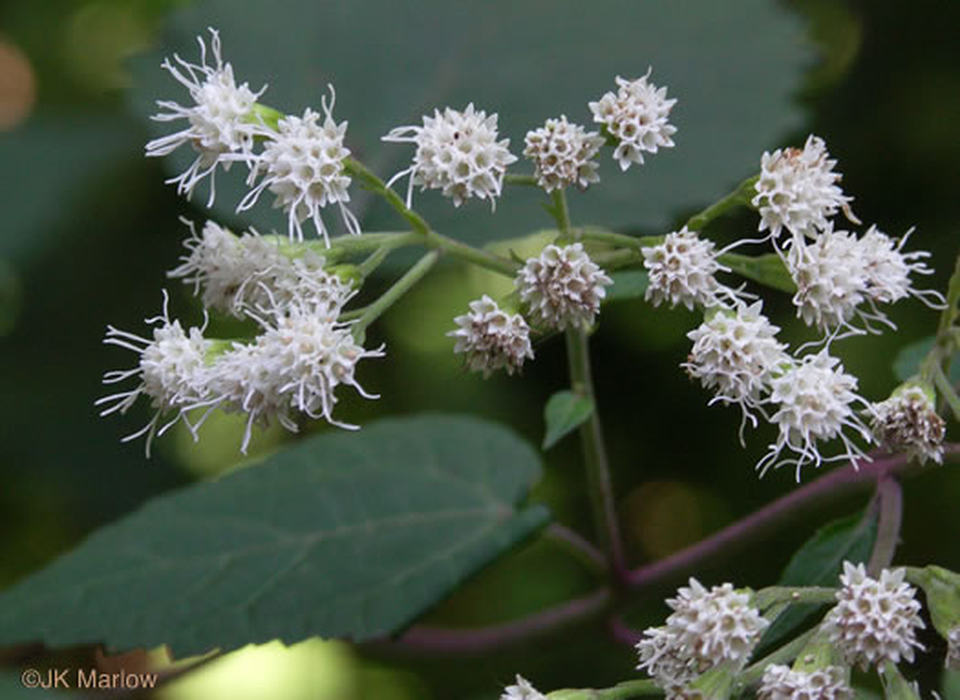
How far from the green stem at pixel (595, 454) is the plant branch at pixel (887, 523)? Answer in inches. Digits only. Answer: 1.7
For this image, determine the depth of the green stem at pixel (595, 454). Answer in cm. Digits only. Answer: 21.1
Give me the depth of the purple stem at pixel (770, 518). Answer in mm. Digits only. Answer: 196
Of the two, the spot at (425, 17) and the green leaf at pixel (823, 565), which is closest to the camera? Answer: green leaf at pixel (823, 565)
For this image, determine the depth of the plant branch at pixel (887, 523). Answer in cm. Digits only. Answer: 17.7
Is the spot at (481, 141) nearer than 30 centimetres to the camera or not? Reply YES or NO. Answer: YES.
